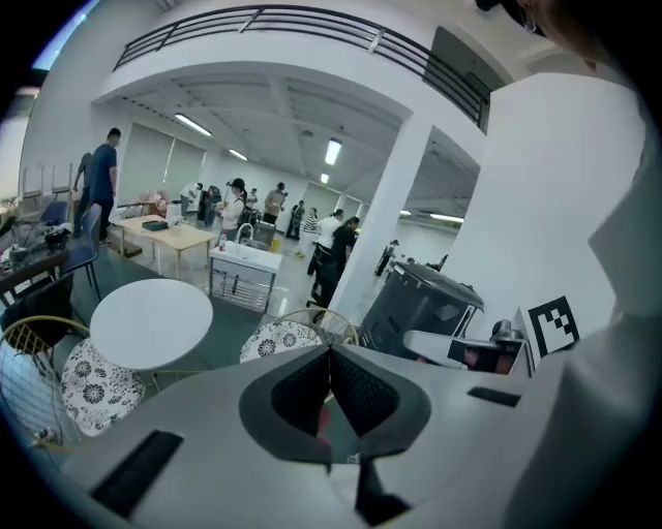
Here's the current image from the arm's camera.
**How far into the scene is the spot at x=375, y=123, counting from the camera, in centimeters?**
159.9cm

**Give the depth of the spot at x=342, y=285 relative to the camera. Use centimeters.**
151.9cm

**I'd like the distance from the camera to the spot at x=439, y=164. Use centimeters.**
185.4cm

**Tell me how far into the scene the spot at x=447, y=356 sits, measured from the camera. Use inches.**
4.8in

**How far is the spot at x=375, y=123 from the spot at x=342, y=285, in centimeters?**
214.7cm

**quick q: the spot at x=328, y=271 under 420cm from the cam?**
yes

